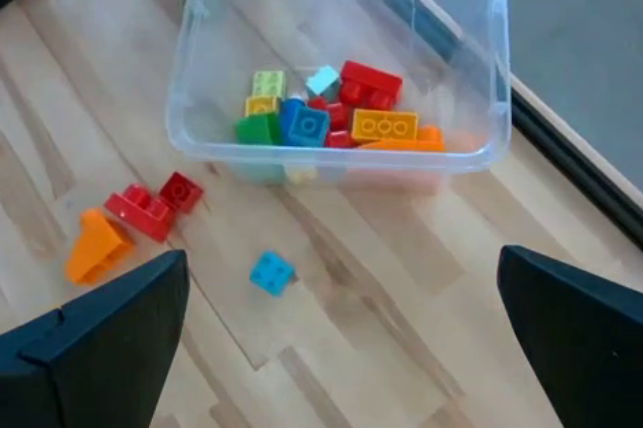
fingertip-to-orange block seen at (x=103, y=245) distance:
402 mm
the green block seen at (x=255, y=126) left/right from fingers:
67 mm left
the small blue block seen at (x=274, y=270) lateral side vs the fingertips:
Left
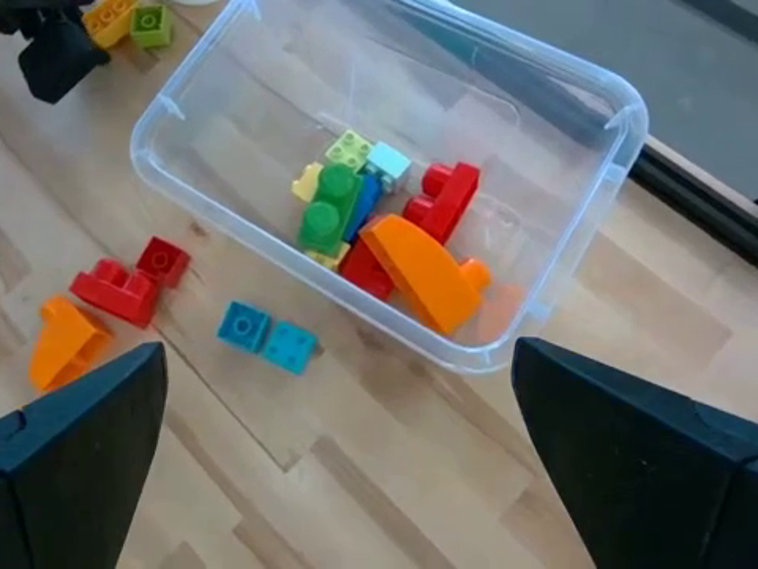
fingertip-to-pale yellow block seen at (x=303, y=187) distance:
318 mm
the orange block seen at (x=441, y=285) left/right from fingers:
87 mm right
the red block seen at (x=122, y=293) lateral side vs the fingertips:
Left
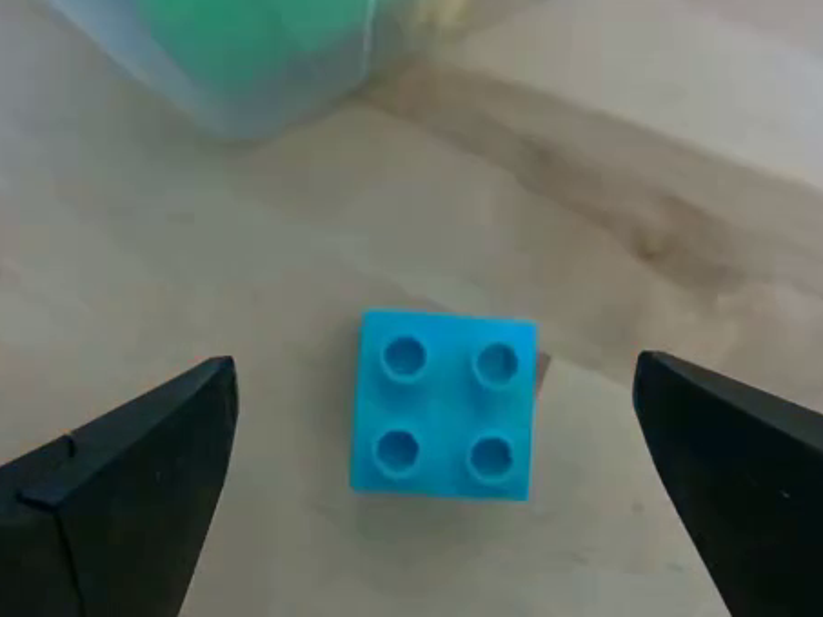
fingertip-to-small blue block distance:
4 mm
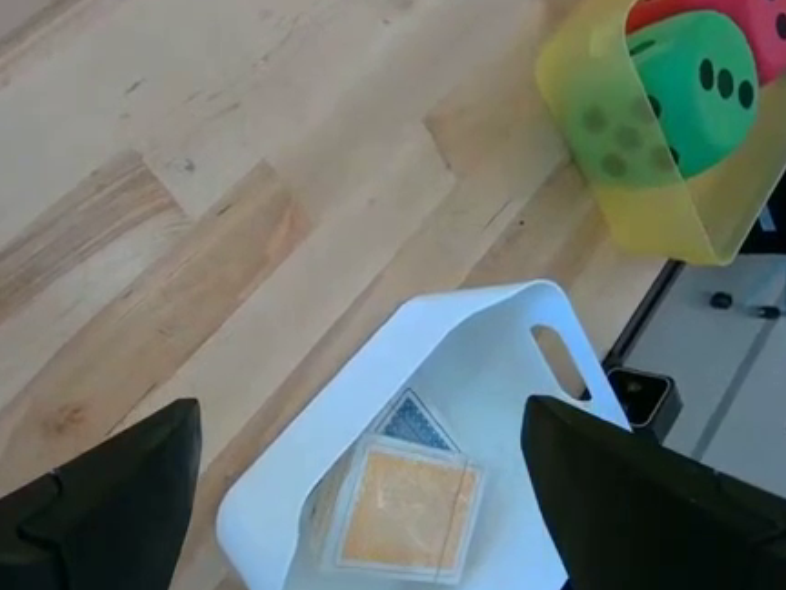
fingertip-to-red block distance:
410 mm
